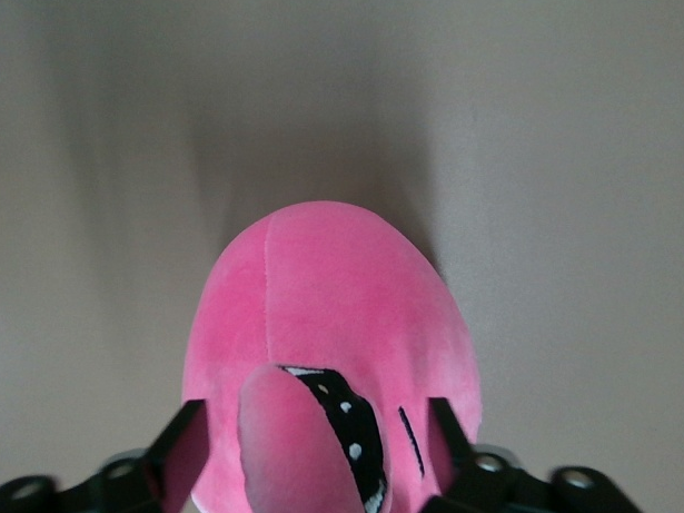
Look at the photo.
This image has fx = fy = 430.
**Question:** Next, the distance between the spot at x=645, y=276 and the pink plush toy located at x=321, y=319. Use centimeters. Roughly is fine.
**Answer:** 21 cm

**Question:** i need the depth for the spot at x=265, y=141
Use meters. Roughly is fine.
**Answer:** 0.27 m, roughly.

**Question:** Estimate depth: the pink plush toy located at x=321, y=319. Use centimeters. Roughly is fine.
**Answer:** Approximately 16 cm.

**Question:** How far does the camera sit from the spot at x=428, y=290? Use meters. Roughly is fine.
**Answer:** Approximately 0.19 m.

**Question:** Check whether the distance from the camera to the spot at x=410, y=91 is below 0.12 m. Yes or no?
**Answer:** no

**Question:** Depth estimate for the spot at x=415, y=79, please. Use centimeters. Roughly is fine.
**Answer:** Roughly 25 cm.

